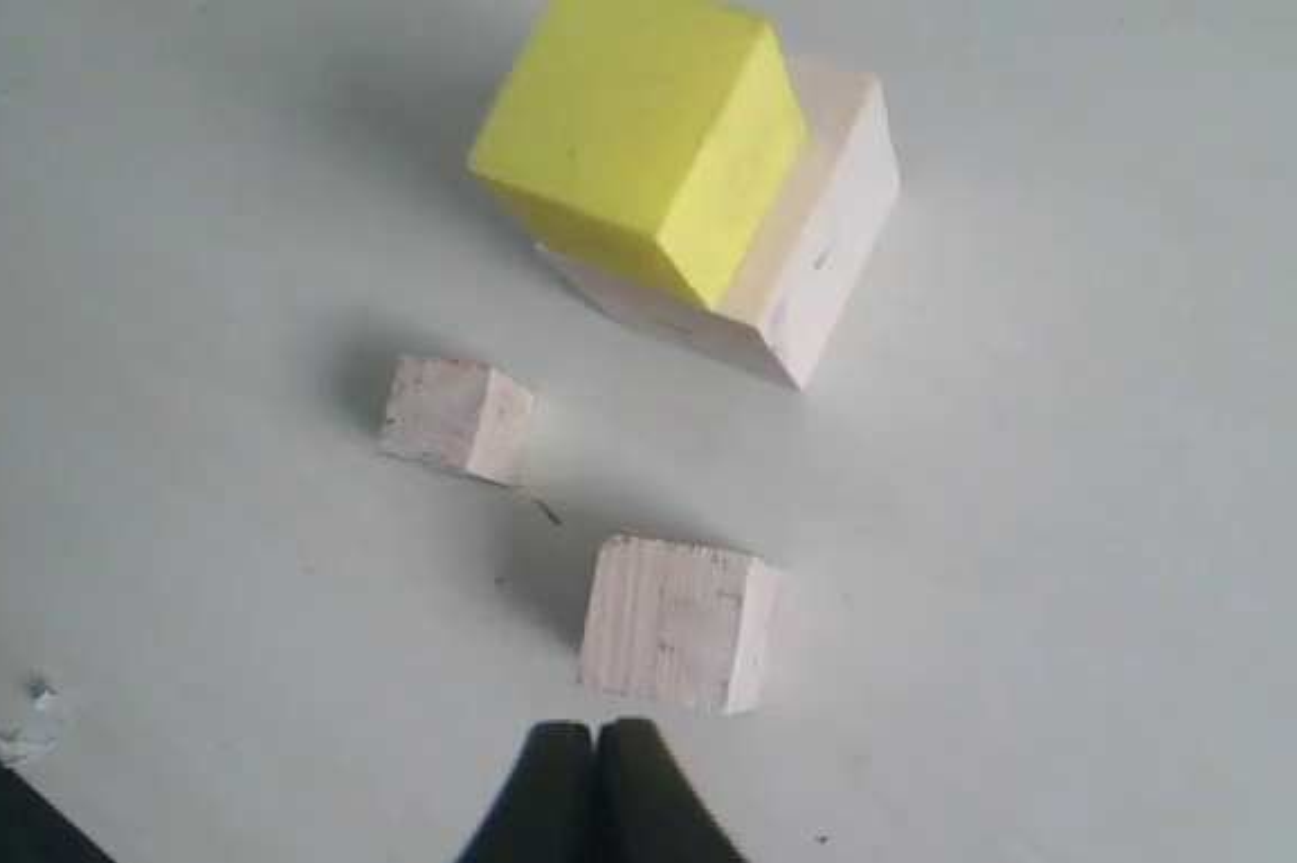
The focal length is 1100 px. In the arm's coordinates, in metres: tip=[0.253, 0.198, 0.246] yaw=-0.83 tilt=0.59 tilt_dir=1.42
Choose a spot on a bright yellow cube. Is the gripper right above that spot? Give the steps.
Bright yellow cube: at (641, 140)
Spot straight below the gripper: (882, 671)
Error right in the picture ≈ -0.042 m
Error up in the picture ≈ 0.136 m
Picture right, in the arm's axes = (cos(yaw), sin(yaw)) = (cos(-0.83), sin(-0.83)) = (0.675, -0.738)
Picture up, in the arm's axes = (-sin(yaw), cos(yaw)) = (0.738, 0.675)
Move = error right * picture right + error up * picture up = -0.042 * (0.675, -0.738) + 0.136 * (0.738, 0.675) = (0.072, 0.123) m
Target = tip + move = (0.253, 0.198) + (0.072, 0.123) = (0.325, 0.321) m
Length of the move = sqrt(0.072^2 + 0.123^2) = 0.143 m
Lined up (within 0.02 m)? 0.143 >= 0.02, so no
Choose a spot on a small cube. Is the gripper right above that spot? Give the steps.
Small cube: at (682, 612)
Spot straight below the gripper: (882, 671)
Error right in the picture ≈ -0.055 m
Error up in the picture ≈ 0.019 m
Picture right, in the arm's axes = (cos(yaw), sin(yaw)) = (cos(-0.83), sin(-0.83)) = (0.675, -0.738)
Picture up, in the arm's axes = (-sin(yaw), cos(yaw)) = (0.738, 0.675)
Move = error right * picture right + error up * picture up = -0.055 * (0.675, -0.738) + 0.019 * (0.738, 0.675) = (-0.023, 0.053) m
Target = tip + move = (0.253, 0.198) + (-0.023, 0.053) = (0.230, 0.251) m
Length of the move = sqrt((-0.023)^2 + 0.053^2) = 0.058 m
Lined up (within 0.02 m)? 0.058 >= 0.02, so no
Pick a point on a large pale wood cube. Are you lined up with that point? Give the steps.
Large pale wood cube: at (772, 324)
Spot straight below the gripper: (882, 671)
Error right in the picture ≈ -0.025 m
Error up in the picture ≈ 0.105 m
Picture right, in the arm's axes = (cos(yaw), sin(yaw)) = (cos(-0.83), sin(-0.83)) = (0.675, -0.738)
Picture up, in the arm's axes = (-sin(yaw), cos(yaw)) = (0.738, 0.675)
Move = error right * picture right + error up * picture up = -0.025 * (0.675, -0.738) + 0.105 * (0.738, 0.675) = (0.061, 0.089) m
Target = tip + move = (0.253, 0.198) + (0.061, 0.089) = (0.314, 0.287) m
Length of the move = sqrt(0.061^2 + 0.089^2) = 0.108 m
Lined up (within 0.02 m)? 0.108 >= 0.02, so no
